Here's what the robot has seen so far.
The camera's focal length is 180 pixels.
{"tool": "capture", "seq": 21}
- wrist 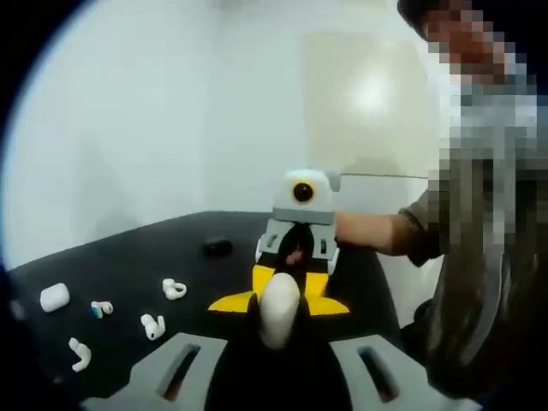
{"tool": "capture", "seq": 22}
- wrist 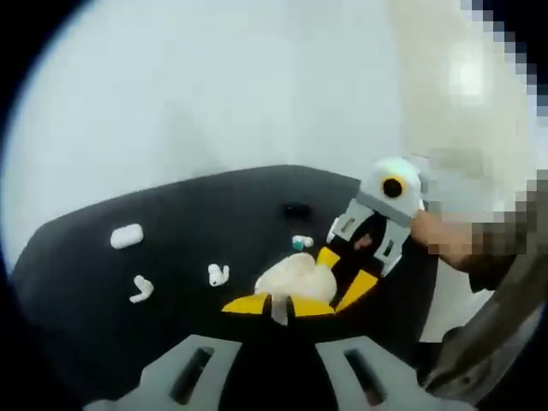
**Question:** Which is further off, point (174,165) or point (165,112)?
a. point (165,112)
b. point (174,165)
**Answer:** b

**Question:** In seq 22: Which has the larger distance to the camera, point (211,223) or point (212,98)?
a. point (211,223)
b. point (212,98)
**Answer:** b

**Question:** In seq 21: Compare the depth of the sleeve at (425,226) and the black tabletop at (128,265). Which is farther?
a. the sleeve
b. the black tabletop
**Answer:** a

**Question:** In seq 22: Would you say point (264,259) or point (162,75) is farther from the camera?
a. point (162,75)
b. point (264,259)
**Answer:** a

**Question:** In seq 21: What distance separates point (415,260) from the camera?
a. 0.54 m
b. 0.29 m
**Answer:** b

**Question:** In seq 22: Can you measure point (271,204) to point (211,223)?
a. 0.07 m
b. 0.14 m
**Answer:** b

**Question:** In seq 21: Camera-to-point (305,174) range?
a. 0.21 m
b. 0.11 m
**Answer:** a

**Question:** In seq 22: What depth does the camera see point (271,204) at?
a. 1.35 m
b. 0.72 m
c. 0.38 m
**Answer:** c

